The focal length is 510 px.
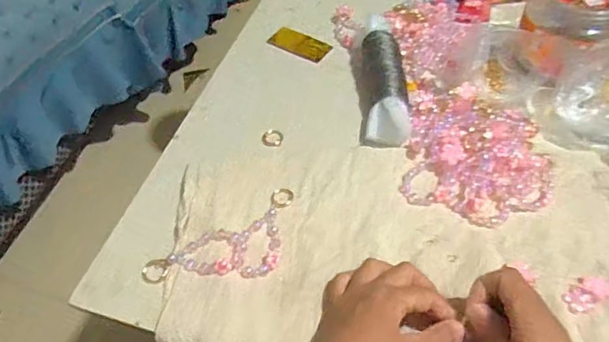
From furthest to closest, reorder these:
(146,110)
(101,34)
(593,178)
1. (146,110)
2. (101,34)
3. (593,178)

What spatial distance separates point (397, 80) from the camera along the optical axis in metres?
0.58

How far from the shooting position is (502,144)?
0.51 m

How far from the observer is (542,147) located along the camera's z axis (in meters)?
0.54

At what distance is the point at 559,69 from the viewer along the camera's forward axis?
558mm

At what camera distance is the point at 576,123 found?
0.53 metres

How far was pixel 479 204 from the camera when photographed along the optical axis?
49.4cm

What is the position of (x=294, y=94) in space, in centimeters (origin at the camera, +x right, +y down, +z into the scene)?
(-1.2, -9.2, 61.5)

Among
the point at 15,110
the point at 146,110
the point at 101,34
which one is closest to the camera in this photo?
the point at 15,110

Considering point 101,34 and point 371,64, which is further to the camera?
point 101,34

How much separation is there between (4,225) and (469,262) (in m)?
0.92

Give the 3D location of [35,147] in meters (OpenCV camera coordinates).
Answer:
(-0.532, -0.046, 1.009)

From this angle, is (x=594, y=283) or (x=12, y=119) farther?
(x=12, y=119)

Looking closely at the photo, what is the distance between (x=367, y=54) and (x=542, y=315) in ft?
1.19

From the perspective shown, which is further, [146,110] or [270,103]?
[146,110]

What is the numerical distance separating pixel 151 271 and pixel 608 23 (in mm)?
557

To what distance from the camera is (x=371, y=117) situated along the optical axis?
55.5 centimetres

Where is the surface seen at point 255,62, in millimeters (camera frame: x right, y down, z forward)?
(-63, -138, 649)

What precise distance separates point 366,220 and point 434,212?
66 millimetres

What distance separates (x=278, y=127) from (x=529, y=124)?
0.28 metres

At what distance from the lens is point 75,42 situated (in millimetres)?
1010

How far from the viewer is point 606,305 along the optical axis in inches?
16.91

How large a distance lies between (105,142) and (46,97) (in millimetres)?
315
